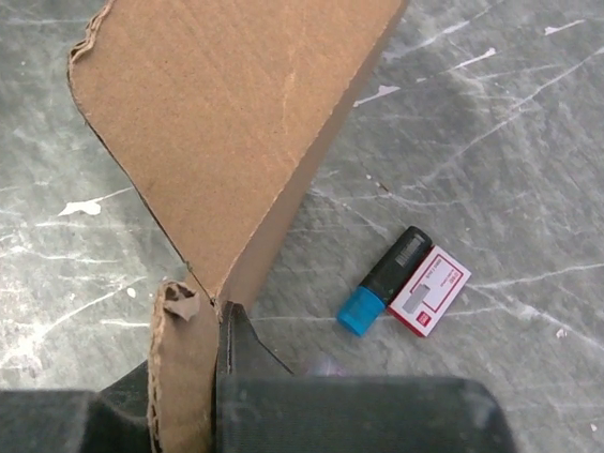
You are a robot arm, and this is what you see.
<question>Splitting the image down the middle and listing items per half, on which half's list, left or right, does the box at (x=438, y=278) not appear?</question>
<answer>left</answer>
<question>Want the box at (x=438, y=278) farther from the image centre? Push it from which side, right or left?</question>
<answer>left</answer>
